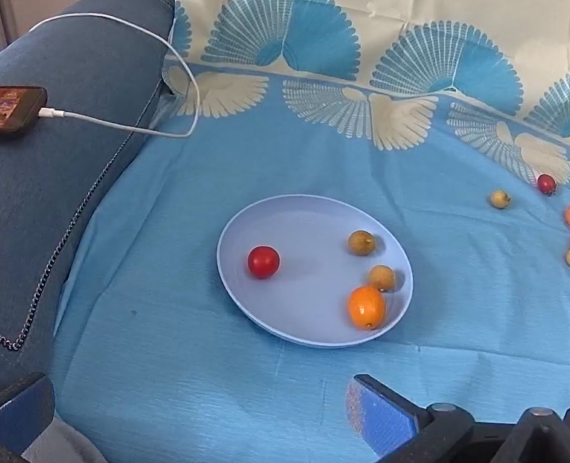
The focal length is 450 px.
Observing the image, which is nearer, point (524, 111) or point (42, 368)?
point (42, 368)

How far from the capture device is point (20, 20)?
85.4 centimetres

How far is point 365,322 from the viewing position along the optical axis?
1.264 ft

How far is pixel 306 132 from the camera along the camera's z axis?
2.039ft

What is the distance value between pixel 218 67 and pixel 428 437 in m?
0.696

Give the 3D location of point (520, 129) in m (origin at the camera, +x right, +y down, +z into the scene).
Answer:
(0.414, -0.181, 0.690)

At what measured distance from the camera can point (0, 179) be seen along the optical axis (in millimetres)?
296

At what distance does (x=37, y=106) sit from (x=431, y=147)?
0.528 metres

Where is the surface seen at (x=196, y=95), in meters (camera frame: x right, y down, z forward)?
(-0.131, -0.211, 0.664)

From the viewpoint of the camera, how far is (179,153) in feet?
1.822

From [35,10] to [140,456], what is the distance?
0.998 meters

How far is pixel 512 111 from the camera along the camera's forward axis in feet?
2.198

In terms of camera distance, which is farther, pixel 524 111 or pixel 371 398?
pixel 524 111

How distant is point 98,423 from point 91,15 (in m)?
0.514

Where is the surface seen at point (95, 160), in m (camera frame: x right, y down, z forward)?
(-0.196, -0.078, 0.439)

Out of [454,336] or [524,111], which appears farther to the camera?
[524,111]

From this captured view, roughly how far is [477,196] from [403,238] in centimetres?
16.1

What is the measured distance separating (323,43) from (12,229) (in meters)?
0.564

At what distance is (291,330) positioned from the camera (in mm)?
384

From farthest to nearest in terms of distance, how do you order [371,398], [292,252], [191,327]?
[292,252]
[191,327]
[371,398]

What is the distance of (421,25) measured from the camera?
2.171ft

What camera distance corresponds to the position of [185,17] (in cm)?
64.7

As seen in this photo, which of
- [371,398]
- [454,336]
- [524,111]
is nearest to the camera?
[371,398]
